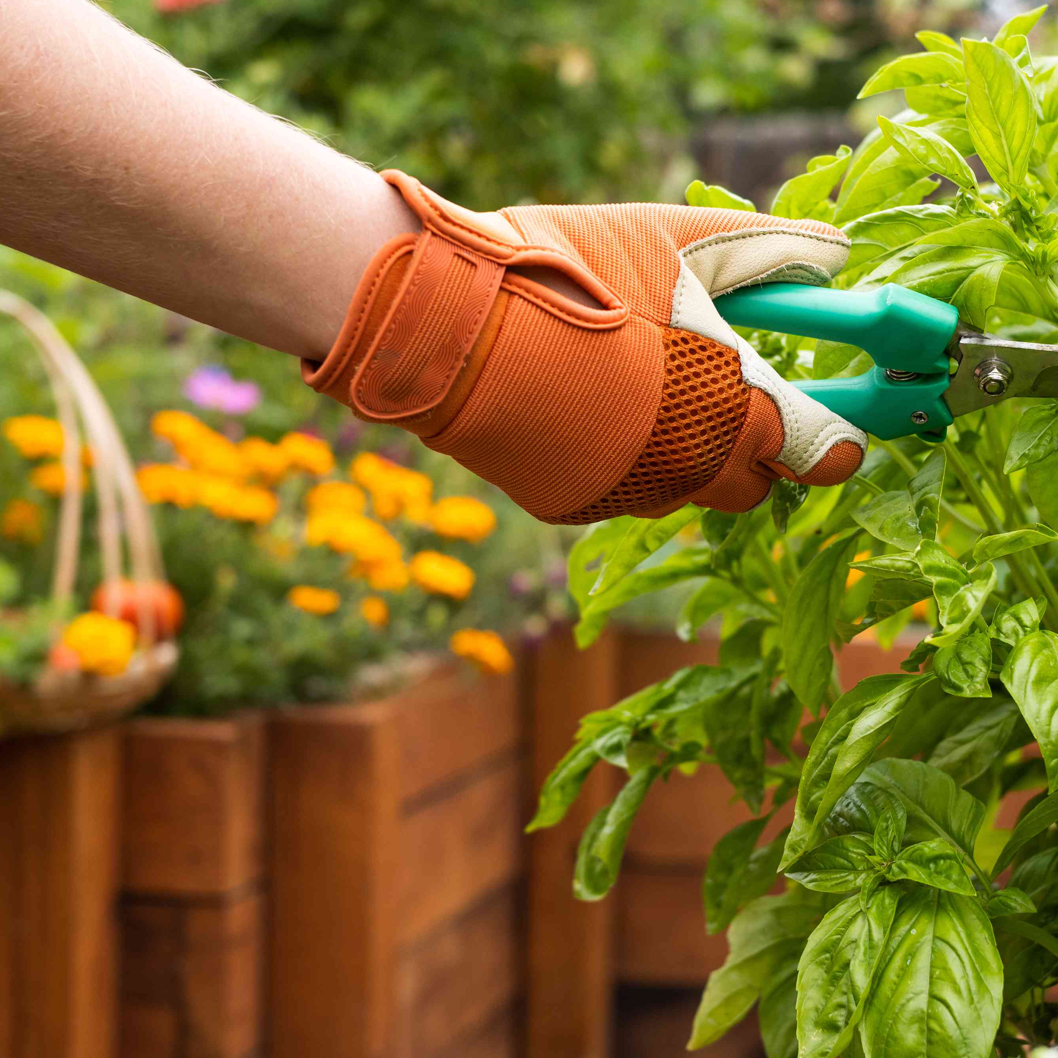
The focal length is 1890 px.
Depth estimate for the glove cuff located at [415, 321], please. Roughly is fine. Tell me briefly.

I'd estimate 27 inches.

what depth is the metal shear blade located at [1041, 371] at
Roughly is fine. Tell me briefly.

Roughly 27 inches.

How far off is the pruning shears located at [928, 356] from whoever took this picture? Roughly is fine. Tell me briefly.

I'd estimate 27 inches.

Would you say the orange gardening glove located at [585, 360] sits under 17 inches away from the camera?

No

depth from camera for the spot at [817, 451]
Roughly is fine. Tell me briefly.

28 inches, roughly.

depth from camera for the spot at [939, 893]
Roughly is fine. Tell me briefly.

Depth: 25 inches.

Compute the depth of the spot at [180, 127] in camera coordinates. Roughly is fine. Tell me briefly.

Roughly 26 inches from the viewpoint.

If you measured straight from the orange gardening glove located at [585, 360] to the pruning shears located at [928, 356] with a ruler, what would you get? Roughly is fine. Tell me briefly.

5 inches or so.

